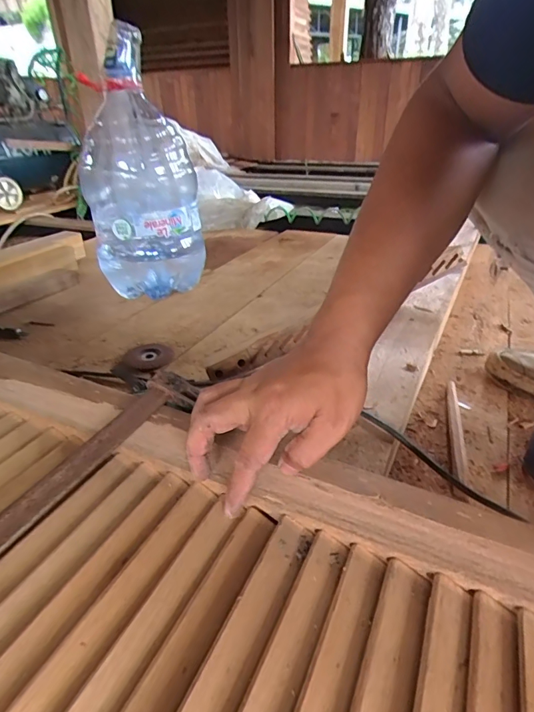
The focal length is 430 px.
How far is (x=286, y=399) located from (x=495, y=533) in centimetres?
16.9

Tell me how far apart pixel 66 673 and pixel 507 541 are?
27.8 cm

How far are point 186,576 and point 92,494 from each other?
0.351 feet

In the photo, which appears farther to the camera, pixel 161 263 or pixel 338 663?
pixel 161 263

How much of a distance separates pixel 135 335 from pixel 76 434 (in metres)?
0.481

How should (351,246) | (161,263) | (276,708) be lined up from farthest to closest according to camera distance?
(161,263), (351,246), (276,708)

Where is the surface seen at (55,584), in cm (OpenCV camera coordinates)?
(-13.4, 14.4, 27.1)

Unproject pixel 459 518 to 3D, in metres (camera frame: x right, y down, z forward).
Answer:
(0.136, 0.115, 0.303)

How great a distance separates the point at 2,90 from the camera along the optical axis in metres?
1.943

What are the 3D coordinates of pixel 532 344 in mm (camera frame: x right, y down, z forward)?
(488, -21, 789)

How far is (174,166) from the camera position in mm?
884

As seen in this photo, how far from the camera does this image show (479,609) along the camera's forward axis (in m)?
0.260

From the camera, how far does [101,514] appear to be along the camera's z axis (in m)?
0.314

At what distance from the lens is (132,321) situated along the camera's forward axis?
2.974 ft

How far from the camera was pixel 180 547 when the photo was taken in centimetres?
29.5

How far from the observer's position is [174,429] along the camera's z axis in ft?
1.235

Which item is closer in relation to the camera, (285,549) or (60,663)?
(60,663)

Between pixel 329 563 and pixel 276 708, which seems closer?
pixel 276 708

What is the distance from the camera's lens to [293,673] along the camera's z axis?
0.761 ft

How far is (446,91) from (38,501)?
44.1cm

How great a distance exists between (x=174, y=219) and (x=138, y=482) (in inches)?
27.24

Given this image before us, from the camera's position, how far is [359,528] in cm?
29.6

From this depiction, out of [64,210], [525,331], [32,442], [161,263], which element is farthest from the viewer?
[64,210]
